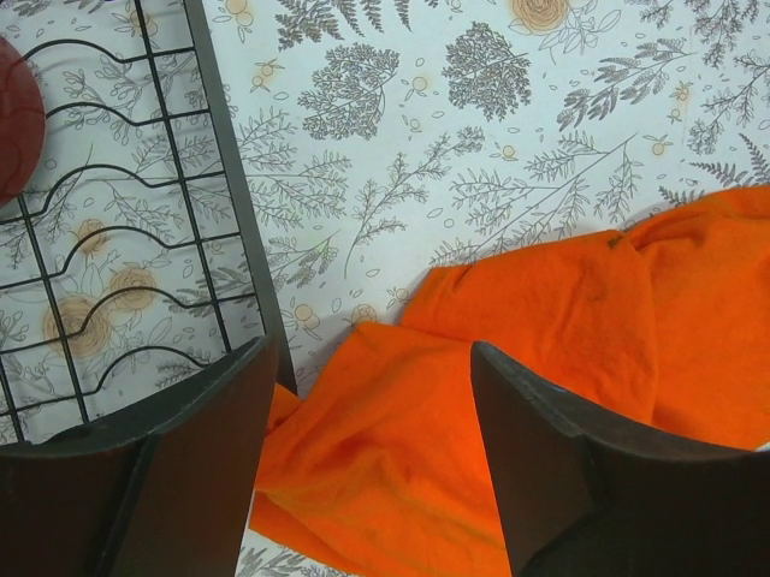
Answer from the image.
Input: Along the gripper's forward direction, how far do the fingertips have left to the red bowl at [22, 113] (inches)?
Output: 5.9 inches.
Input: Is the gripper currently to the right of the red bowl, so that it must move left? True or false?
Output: True.
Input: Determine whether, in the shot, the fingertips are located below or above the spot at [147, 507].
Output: Above.
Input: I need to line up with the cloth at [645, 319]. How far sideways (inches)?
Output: Right 6.4 inches.
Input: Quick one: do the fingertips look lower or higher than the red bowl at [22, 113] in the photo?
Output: Lower.
